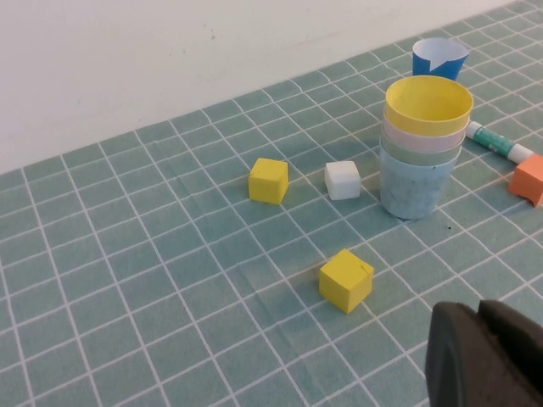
- How far into the scene is the spot at (461, 32), counting from the camera in metres?
- Depth: 0.881 m.
- Who is nearer to the camera, the spot at (58, 280) or the spot at (146, 160)?
- The spot at (58, 280) is closer.
- Is the spot at (379, 320) at less than 1 m from the camera?
- Yes.
- Could you estimate how far the spot at (439, 348) is from the camera in metres?
- About 0.107 m.
- Estimate depth: the spot at (125, 26). [metres]
- Maybe 0.623 m.
- Could you work out the distance between the spot at (379, 320) and the spot at (146, 160) in metres?
- About 0.359 m apart.
- Give an estimate of the distance between the spot at (439, 348) and the spot at (461, 32). [metres]
- Looks like 0.888 m.
- How far is the spot at (33, 97) from where the picture was taken in metres?
- Approximately 0.617 m.
